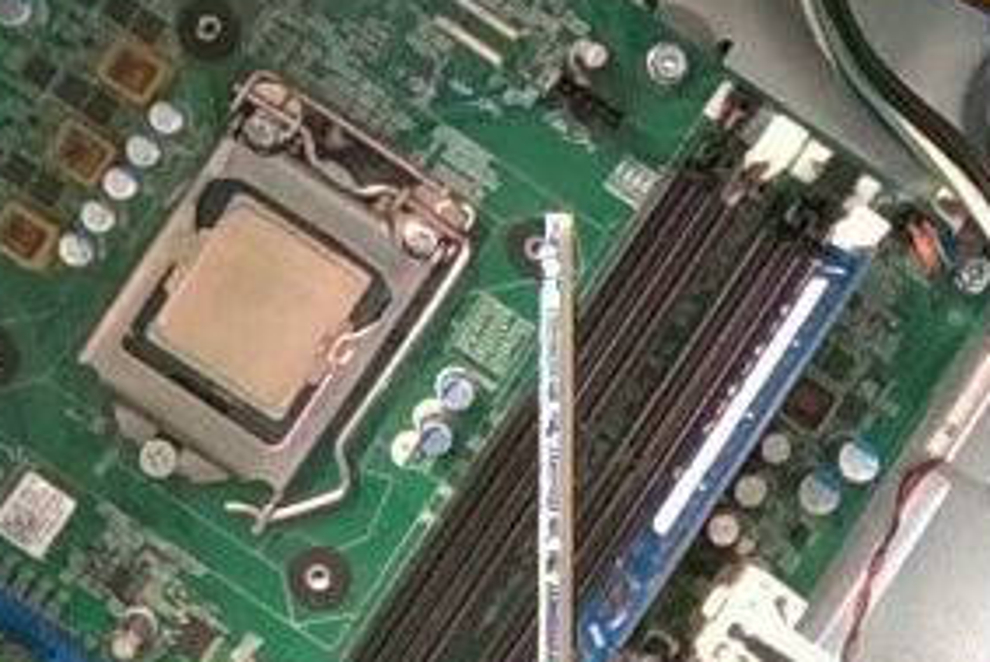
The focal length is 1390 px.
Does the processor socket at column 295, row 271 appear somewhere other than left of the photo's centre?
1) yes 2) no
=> 2)
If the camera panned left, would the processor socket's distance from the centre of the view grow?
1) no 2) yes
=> 1)
